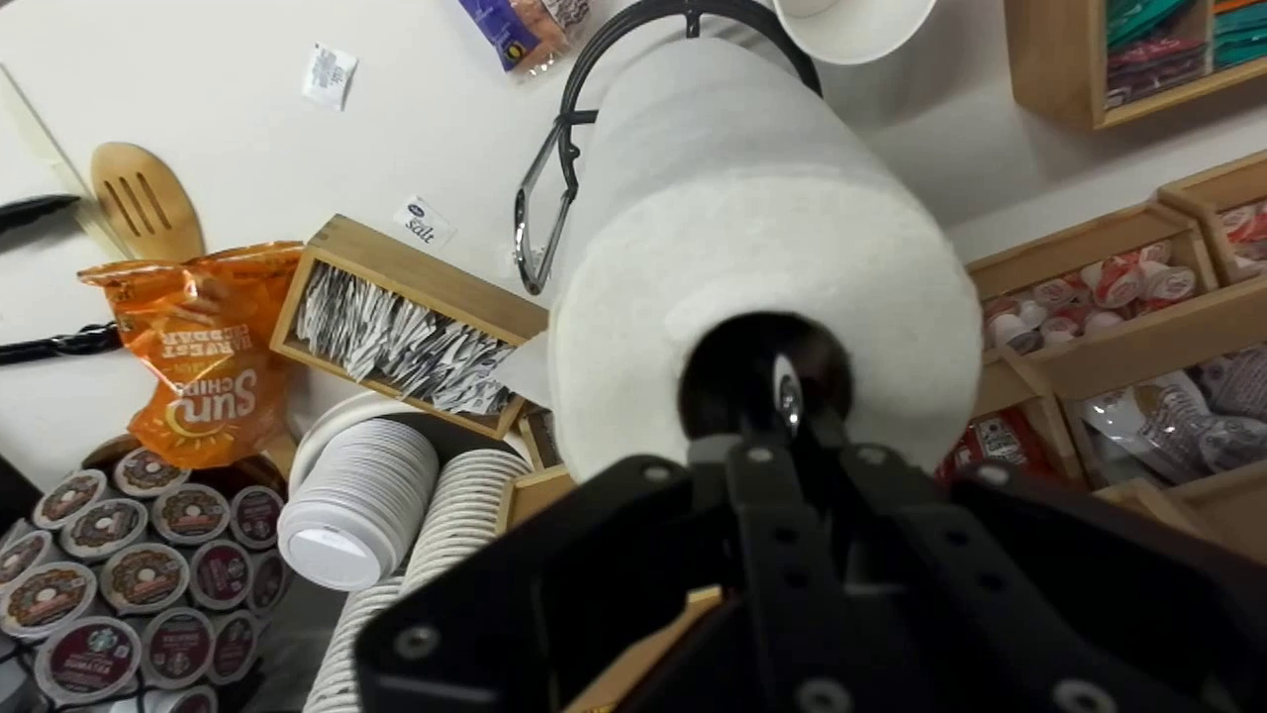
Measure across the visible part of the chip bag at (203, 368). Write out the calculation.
Actual size ≈ 14.7 cm
Opposite edges: (190, 260), (215, 467)
Size in the image = √((215 − 190)² + (467 − 260)²) = 209 px
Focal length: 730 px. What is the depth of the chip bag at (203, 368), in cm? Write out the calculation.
Depth = focal length × actual size ÷ size in the image = 730 × 14.7 ÷ 209 = 51.3 cm
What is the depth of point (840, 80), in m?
0.49
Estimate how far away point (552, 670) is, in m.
0.09
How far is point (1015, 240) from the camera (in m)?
0.56
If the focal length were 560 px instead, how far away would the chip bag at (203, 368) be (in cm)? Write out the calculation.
Depth = focal length × actual size ÷ size in the image = 560 × 14.7 ÷ 209 = 39.4 cm
